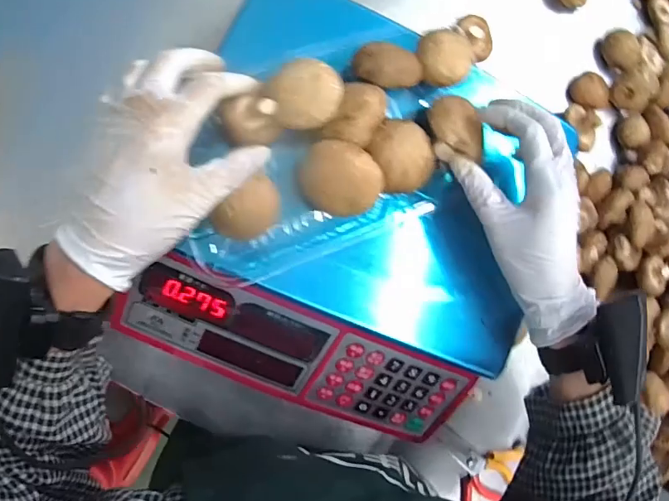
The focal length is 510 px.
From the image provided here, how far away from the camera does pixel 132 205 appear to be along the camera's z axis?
242 mm

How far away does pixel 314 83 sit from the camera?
30.0cm

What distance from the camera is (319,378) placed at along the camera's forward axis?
1.330ft

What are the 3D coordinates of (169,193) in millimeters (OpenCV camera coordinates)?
(-86, -29, 254)

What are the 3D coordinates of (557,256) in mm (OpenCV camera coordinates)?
(144, 5, 304)

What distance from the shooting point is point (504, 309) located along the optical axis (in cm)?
38.7

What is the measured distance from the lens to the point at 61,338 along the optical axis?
0.238 m

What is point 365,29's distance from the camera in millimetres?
334

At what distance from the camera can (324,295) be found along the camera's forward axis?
0.372 meters

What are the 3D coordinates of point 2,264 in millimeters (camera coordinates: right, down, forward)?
(-158, 9, 207)

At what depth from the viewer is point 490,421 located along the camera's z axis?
497 millimetres

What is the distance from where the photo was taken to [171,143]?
250 mm
